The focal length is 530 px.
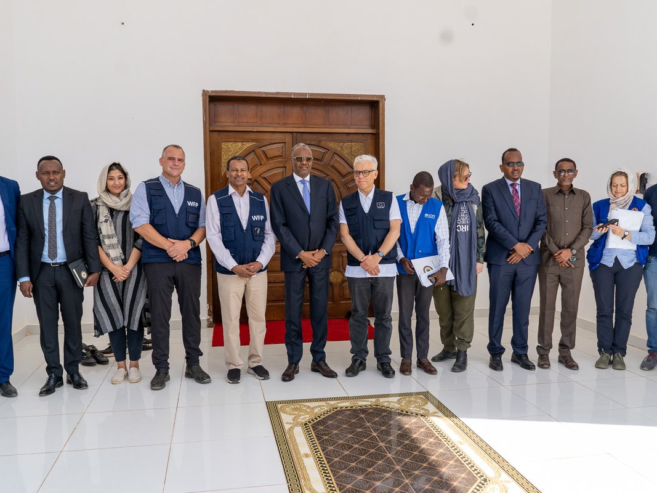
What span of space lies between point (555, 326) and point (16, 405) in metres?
5.11

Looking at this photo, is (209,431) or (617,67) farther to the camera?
(617,67)

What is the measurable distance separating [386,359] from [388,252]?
2.74ft

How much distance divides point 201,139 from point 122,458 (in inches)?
140

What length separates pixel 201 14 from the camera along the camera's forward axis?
542cm

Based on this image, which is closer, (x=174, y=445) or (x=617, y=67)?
(x=174, y=445)

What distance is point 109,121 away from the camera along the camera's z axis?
17.6 feet

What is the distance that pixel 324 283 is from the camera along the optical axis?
4004 mm

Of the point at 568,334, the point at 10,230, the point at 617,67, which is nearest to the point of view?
the point at 10,230

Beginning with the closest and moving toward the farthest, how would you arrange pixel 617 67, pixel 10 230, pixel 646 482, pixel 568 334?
pixel 646 482, pixel 10 230, pixel 568 334, pixel 617 67

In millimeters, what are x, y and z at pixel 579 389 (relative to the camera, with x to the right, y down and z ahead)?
(1781, 1013, 3805)

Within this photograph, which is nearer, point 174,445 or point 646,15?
point 174,445

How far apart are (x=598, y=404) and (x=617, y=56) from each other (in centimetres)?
349

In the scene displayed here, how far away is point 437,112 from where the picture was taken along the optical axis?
596cm

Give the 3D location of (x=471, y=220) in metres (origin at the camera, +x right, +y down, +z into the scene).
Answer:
(1.11, -0.20, 4.13)

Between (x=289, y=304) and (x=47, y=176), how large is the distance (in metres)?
1.91

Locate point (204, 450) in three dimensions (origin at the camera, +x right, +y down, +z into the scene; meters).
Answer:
(-0.67, 1.09, 2.85)

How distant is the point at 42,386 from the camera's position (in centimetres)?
386

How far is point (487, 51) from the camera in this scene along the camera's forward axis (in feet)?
19.8

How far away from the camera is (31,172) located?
5.26 meters

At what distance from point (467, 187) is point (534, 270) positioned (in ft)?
2.84

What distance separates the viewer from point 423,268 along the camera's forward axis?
3.99 meters

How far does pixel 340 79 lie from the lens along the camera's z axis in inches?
226
